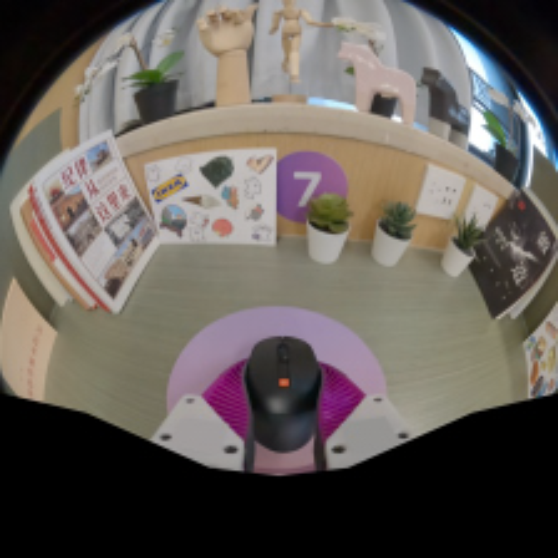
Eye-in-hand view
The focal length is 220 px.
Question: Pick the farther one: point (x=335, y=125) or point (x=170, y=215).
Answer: point (x=170, y=215)

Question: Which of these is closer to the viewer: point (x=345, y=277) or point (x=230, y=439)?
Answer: point (x=230, y=439)

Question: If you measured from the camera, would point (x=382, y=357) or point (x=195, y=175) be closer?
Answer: point (x=382, y=357)

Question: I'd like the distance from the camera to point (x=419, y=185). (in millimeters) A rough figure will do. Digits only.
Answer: 262

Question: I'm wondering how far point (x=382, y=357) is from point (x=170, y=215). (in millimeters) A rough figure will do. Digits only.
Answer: 373

